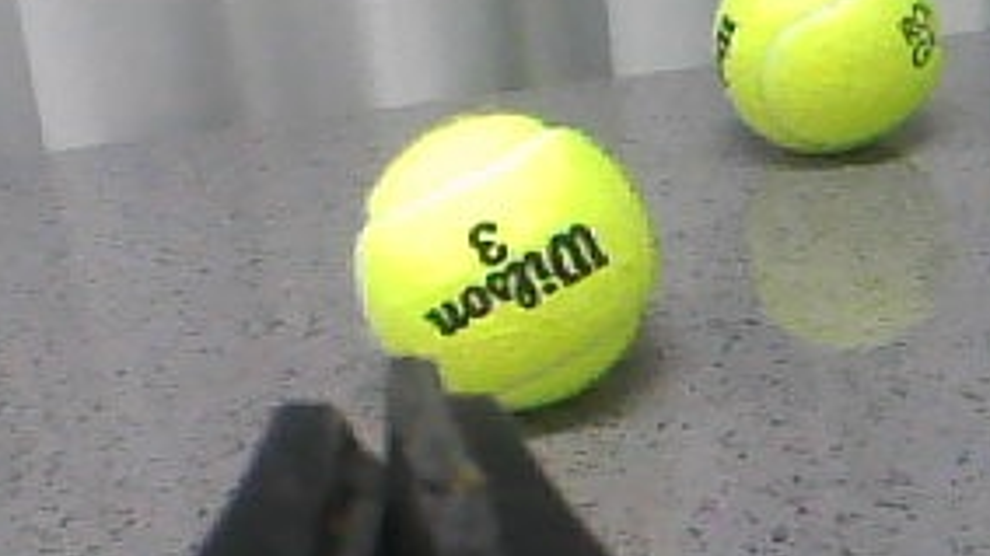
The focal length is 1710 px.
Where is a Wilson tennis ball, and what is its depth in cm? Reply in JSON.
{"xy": [501, 260], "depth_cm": 36.4}
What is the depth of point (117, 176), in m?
0.643
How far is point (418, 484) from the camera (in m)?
0.105
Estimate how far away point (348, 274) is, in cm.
49.9
